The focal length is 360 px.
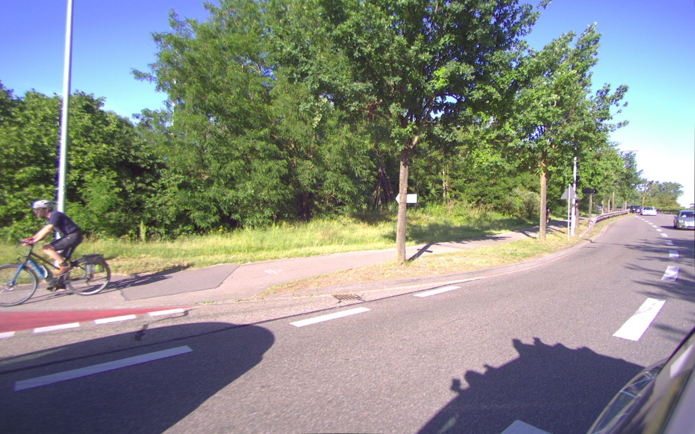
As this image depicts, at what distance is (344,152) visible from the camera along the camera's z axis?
709 inches

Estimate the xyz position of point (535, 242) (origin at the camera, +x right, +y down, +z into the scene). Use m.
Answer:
(8.35, 1.22, 15.62)

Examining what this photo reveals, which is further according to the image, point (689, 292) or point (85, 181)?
point (85, 181)

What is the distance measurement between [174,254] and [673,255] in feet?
55.0

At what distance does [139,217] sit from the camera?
542 inches

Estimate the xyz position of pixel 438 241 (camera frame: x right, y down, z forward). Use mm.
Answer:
(4196, 1208, 15754)

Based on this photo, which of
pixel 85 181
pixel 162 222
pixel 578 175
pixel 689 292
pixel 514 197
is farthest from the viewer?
pixel 514 197

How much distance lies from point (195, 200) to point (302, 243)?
5.16m

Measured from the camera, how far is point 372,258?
11.0 meters

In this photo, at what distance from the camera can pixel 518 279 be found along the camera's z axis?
864cm

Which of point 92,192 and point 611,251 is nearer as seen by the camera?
point 92,192

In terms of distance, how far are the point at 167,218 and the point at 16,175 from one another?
462 centimetres

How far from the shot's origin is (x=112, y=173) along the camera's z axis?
13.6 m

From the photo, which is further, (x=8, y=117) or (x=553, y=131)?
(x=553, y=131)

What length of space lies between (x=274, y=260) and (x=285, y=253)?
3.02 feet

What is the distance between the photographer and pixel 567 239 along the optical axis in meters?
17.1

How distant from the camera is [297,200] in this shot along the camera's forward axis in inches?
885

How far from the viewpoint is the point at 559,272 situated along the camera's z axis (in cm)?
946

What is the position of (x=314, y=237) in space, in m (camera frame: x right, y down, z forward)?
(-1.19, 0.99, 14.84)

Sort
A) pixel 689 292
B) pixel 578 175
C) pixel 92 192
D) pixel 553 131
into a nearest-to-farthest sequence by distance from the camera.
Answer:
pixel 689 292
pixel 92 192
pixel 553 131
pixel 578 175

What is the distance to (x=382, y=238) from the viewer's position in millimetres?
15904

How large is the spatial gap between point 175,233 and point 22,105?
6650 mm

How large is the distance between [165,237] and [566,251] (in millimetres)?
15584
